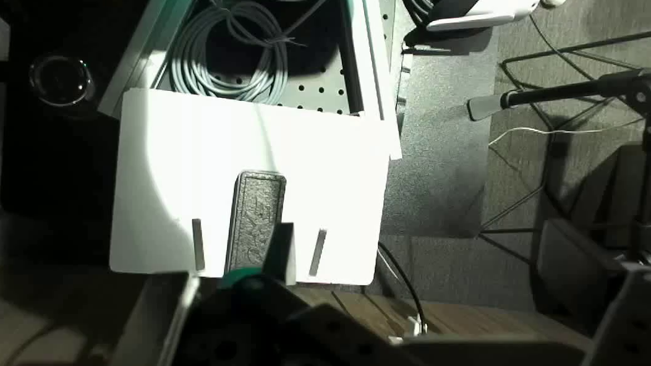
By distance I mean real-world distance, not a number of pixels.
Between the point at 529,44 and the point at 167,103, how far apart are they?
4.250 feet

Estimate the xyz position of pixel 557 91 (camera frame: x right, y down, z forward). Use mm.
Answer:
(283, -111, 546)

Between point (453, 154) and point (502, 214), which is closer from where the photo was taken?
point (453, 154)

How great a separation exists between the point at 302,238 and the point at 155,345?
1.427 ft

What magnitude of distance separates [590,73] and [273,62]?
4.391 ft

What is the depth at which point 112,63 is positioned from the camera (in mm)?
519

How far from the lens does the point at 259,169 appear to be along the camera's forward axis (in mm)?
515

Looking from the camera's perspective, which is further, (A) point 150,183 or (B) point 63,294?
(B) point 63,294

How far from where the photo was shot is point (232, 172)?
20.14 inches

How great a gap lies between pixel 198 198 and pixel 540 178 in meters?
1.29

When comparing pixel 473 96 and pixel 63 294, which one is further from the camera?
pixel 63 294

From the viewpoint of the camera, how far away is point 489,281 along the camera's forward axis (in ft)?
4.51

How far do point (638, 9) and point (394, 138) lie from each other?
4.815 feet

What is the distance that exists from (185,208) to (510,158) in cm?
121.5

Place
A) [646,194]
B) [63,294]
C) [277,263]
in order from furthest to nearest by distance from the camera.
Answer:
[63,294] → [646,194] → [277,263]

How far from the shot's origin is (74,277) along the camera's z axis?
1108 millimetres

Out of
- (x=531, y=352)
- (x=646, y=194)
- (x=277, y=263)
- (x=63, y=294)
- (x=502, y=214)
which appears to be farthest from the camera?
(x=502, y=214)

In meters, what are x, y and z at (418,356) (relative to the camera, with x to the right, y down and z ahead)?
(0.018, 0.034, 0.086)

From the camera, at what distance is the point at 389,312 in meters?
1.11

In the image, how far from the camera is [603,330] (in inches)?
3.50

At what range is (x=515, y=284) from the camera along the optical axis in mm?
1391

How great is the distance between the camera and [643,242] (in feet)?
1.56

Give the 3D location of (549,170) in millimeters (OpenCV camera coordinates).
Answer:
(743, -42, 1484)
